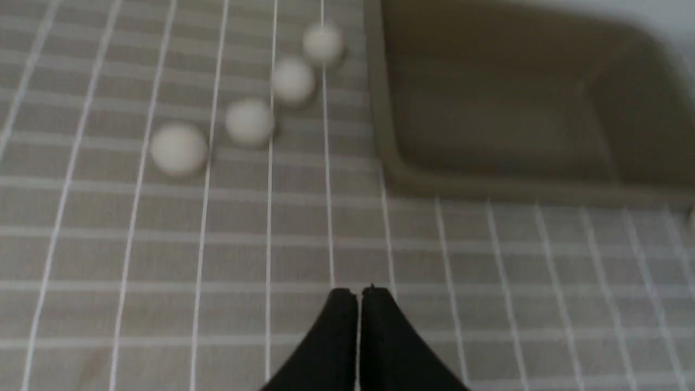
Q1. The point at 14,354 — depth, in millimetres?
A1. about 301 mm

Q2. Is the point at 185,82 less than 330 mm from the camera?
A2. no

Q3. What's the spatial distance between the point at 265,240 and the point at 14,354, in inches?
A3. about 6.8 in

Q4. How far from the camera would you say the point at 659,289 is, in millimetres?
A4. about 461 mm

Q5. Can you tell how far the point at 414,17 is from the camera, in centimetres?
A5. about 45.4 cm

